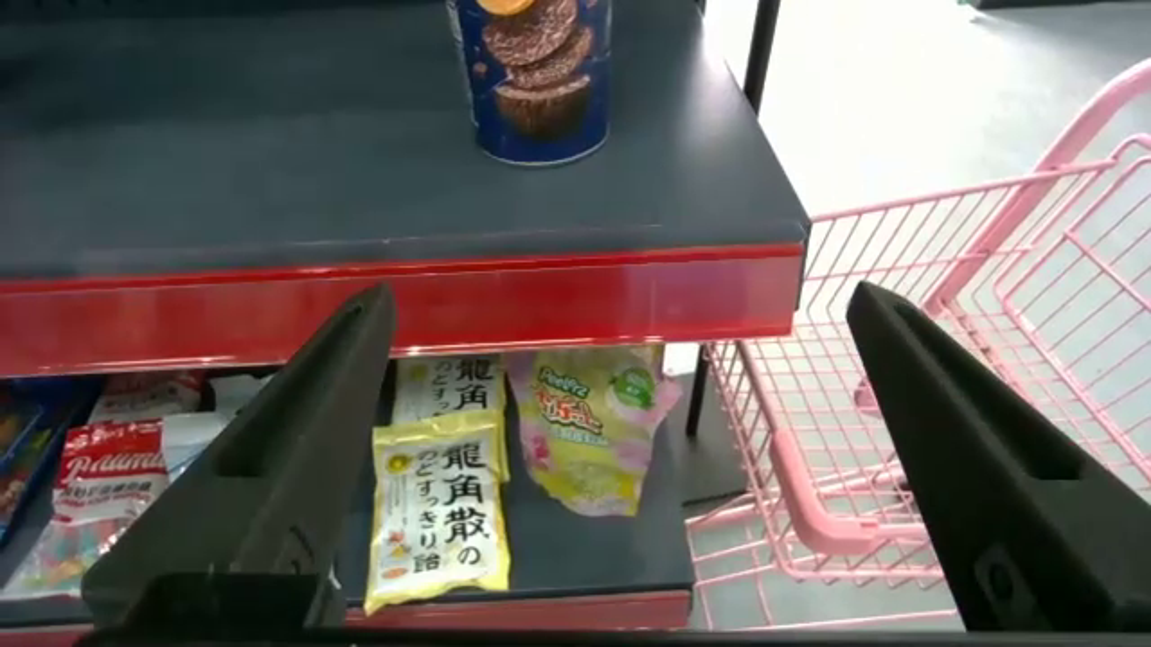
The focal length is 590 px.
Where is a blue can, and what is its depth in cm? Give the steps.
Location: (533, 81)
Edge pixels: (468, 82), (606, 82)
Size in pixels = 606 - 468 = 138 px
True size: about 6.4 cm
Distance from the camera = focal length * true size / size in pixels = 590 * 6.4 / 138 = 27.4 cm
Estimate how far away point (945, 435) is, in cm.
8.8
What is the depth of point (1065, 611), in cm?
6.5
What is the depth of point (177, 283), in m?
0.239
